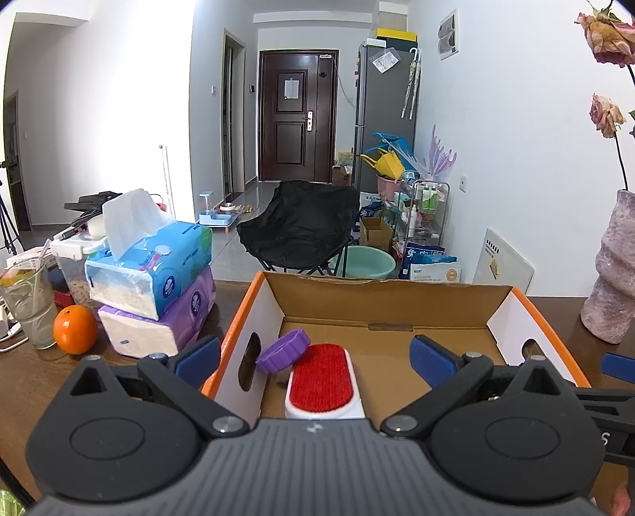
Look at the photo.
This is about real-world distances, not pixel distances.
- Between the spot at pixel (327, 62) and the spot at pixel (312, 64), how far is it?
- 0.22 m.
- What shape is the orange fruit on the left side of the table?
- It is round, like a ball.
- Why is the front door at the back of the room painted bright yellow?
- The door isn't yellow; it's dark brown.
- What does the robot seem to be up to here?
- It seems to be handling small items in an open cardboard box on the table, perhaps putting them in or taking them out.
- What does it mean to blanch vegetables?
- Boil briefly, then chill in ice water
- How far is the spot at pixel (276, 499) located from the open cardboard box seen at (397, 296)?
- 0.32 m.
- From where this photo was taken, how far away is the open cardboard box seen at (397, 296)?
- 0.34 m.
